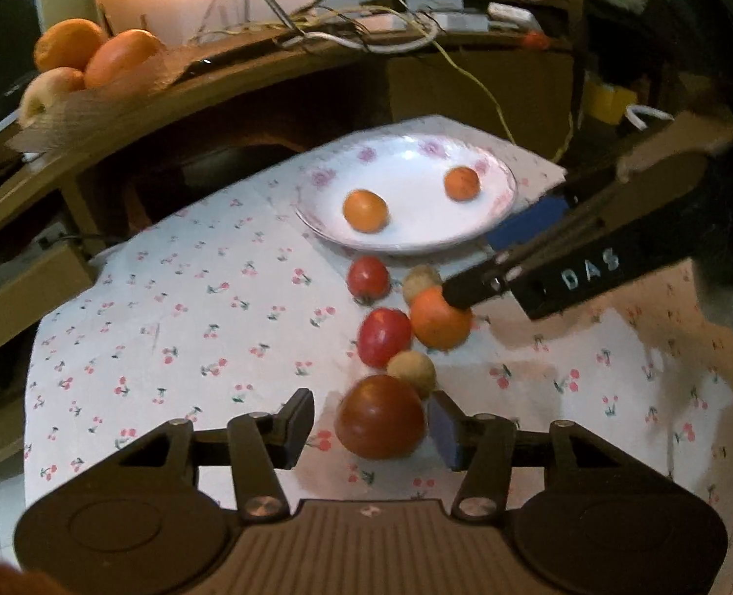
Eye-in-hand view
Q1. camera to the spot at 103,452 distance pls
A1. 17.5 centimetres

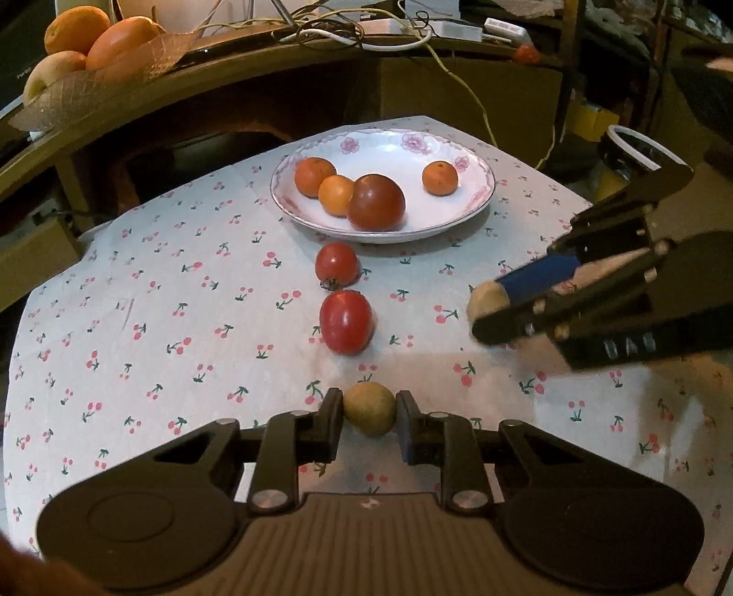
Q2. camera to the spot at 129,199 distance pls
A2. 32.1 centimetres

